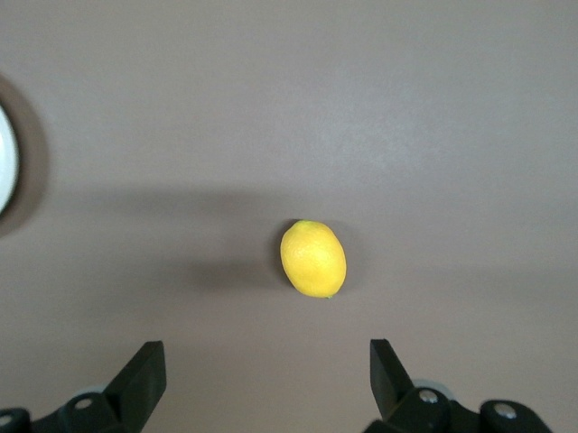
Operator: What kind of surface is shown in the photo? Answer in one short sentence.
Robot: It is a plain, smooth grey surface.
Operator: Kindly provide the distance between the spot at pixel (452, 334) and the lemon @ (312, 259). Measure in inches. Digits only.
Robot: 7.9
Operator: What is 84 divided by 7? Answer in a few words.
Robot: 12
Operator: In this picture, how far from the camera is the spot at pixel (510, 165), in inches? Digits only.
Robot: 14.6
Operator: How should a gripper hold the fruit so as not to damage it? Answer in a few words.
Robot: Gently, around its middle
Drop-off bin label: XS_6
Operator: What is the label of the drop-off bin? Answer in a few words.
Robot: XS_6
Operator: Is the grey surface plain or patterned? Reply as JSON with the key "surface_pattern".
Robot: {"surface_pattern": "plain"}
